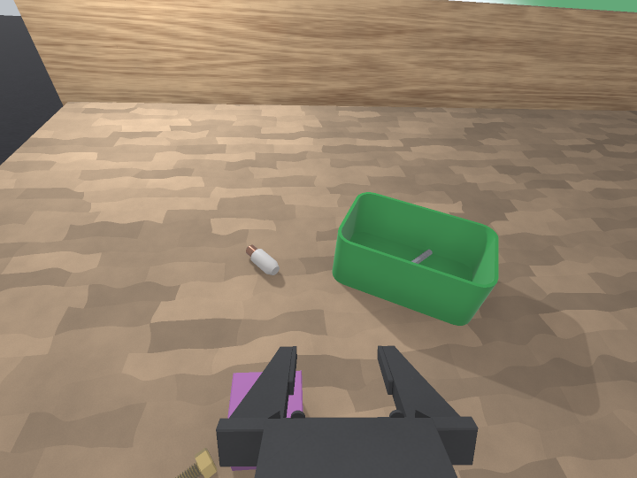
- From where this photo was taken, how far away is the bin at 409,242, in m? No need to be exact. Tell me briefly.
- The camera sees the bin at 409,242 at a depth of 0.40 meters.
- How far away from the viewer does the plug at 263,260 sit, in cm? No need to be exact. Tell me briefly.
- From the lens, the plug at 263,260 is about 35 centimeters away.
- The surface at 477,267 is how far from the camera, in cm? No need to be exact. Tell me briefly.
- Seen from the camera, the surface at 477,267 lies at a depth of 36 centimeters.
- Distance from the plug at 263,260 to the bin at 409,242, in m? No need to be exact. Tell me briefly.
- The straight-line distance between the bin at 409,242 and the plug at 263,260 is 0.18 meters.
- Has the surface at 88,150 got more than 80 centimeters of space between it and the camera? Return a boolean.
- false
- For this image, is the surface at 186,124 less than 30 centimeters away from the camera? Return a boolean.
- false
